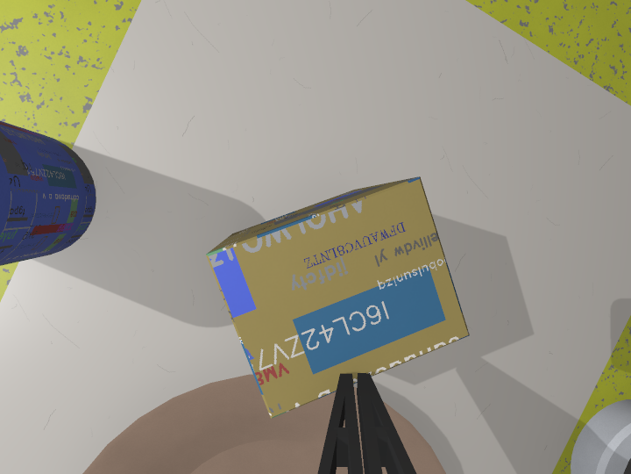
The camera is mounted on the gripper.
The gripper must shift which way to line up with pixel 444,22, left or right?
Right!
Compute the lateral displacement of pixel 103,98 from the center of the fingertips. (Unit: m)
Close to 0.131 metres left.
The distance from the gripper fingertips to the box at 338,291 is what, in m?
Around 0.033 metres, I'd say.
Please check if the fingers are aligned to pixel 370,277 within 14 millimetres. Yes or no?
no
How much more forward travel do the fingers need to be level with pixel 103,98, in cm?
About 12.2 centimetres along the axis.
